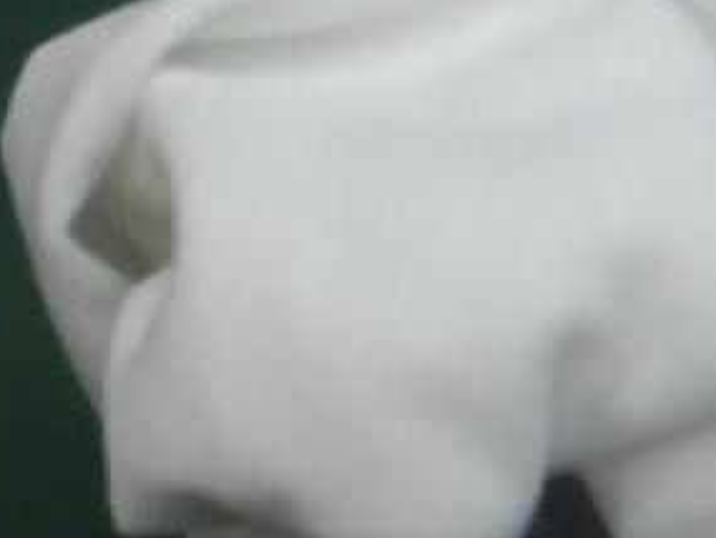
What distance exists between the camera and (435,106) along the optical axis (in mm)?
98

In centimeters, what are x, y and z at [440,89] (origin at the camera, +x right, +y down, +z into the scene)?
(0.7, -1.4, 9.8)

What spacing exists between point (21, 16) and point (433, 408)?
0.528 feet

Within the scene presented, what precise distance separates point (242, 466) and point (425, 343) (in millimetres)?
17

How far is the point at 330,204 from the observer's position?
0.095 m

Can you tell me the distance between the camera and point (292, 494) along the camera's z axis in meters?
0.094

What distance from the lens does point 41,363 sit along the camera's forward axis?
0.715ft

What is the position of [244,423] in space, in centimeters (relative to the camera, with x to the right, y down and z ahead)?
(-0.8, 1.1, 9.3)

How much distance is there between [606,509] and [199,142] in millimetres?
51

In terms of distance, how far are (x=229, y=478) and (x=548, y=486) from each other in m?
0.031

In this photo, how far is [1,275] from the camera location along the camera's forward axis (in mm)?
222

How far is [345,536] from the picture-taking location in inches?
3.66

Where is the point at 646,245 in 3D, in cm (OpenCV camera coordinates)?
(2.3, -0.2, 9.8)

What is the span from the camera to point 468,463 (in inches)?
3.65

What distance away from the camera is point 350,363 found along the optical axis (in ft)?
0.299

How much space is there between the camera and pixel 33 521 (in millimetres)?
214
